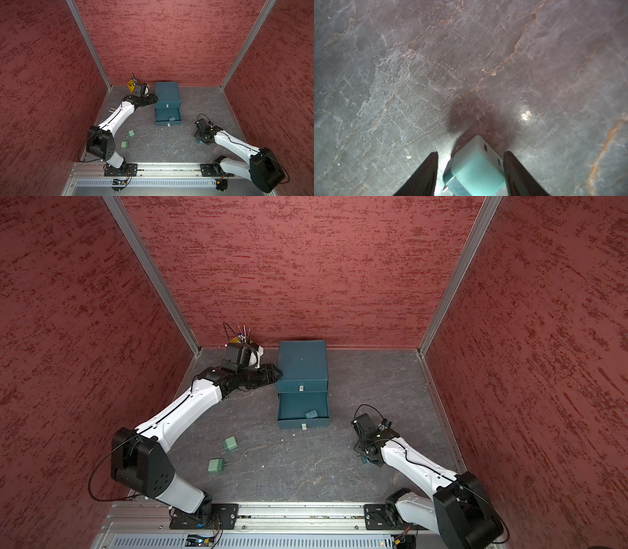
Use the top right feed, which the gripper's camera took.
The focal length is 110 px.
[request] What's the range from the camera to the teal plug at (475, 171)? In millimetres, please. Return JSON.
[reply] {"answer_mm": 86}
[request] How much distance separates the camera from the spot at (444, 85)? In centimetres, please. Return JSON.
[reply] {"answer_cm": 11.1}
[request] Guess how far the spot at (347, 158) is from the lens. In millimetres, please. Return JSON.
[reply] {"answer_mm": 135}
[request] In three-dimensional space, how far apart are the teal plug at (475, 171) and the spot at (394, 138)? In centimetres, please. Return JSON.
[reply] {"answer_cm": 9.8}
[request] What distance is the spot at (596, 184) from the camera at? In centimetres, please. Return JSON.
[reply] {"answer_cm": 10.9}
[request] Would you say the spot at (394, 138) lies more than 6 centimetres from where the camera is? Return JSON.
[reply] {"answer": true}
